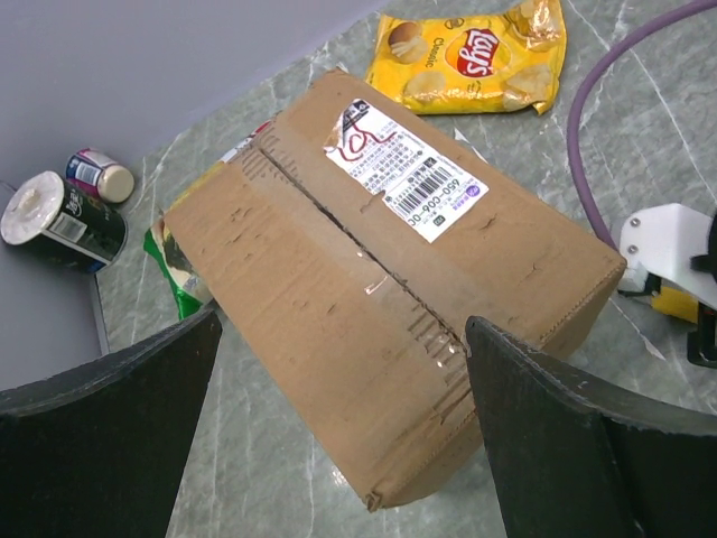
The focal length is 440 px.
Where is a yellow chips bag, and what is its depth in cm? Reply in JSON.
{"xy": [482, 62], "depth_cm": 51.6}
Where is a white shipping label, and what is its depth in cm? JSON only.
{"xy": [427, 189], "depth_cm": 27.6}
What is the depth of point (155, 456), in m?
0.105
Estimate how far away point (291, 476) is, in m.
0.414
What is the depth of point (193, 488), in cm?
43.8
